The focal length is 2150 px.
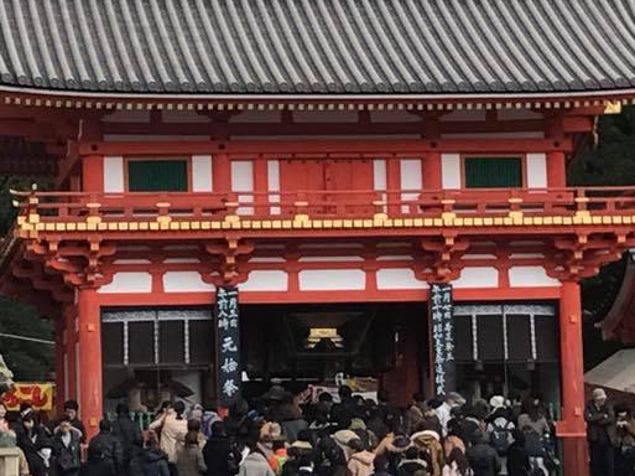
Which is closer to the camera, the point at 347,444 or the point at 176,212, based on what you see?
the point at 347,444

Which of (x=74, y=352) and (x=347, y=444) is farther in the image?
(x=74, y=352)

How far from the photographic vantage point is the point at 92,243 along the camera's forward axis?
123ft

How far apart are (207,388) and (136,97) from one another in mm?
5403

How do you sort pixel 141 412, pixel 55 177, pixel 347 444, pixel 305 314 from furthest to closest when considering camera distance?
pixel 55 177
pixel 305 314
pixel 141 412
pixel 347 444

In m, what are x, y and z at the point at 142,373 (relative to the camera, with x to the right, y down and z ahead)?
(-3.16, 2.46, 38.91)

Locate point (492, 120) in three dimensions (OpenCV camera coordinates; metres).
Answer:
(3.29, -2.20, 40.54)

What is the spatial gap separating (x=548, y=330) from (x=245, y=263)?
568cm

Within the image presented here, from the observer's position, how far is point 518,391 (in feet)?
129

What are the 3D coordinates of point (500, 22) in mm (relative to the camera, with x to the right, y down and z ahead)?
(3636, -4261, 42772)

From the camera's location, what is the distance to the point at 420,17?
42.7 meters

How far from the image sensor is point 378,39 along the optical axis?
4169cm

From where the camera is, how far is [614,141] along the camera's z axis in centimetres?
5404

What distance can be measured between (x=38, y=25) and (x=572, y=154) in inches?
422

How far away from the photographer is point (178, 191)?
129ft

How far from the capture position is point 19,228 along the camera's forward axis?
37.0m

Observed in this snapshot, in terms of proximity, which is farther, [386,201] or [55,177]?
[55,177]

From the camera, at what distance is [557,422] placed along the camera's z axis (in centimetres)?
3840

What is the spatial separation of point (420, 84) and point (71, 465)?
464 inches

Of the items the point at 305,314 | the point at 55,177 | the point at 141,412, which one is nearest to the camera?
the point at 141,412

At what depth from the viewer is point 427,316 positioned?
1577 inches

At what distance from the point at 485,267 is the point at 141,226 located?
6470mm

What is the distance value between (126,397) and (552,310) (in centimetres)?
792
